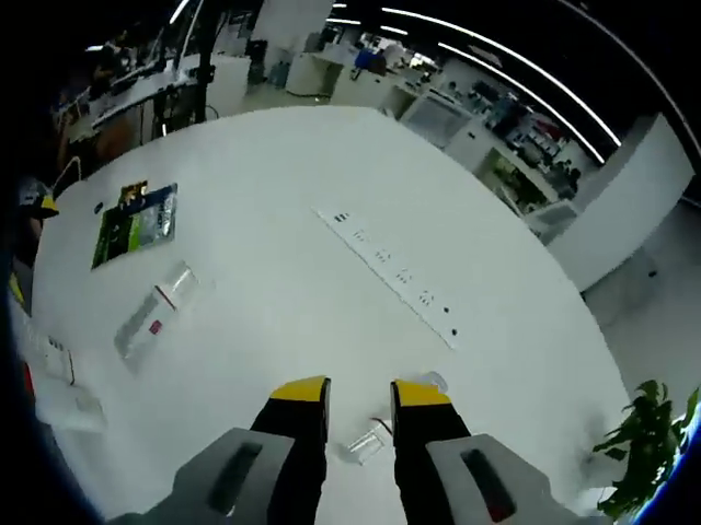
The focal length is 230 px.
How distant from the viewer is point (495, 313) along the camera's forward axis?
34.0 centimetres

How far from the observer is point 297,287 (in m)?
0.25

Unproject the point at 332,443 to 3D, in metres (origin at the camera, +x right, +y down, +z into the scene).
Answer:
(-0.030, 0.158, 0.172)

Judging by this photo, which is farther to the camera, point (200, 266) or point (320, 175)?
point (320, 175)

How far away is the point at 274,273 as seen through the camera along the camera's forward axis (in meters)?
0.25

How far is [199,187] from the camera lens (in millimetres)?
278

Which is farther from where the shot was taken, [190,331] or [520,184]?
[520,184]

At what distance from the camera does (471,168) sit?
1.78 m

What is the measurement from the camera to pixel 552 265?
568mm

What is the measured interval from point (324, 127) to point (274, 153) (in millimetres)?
216

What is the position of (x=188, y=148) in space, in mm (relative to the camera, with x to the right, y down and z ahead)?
(-361, -259, 318)

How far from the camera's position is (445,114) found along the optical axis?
47.68 inches

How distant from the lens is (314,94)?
274.6 centimetres

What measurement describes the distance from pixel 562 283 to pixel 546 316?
0.26 m

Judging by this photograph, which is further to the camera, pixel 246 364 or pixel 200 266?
pixel 200 266

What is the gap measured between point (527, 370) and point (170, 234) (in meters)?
0.58

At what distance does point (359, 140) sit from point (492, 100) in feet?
16.41
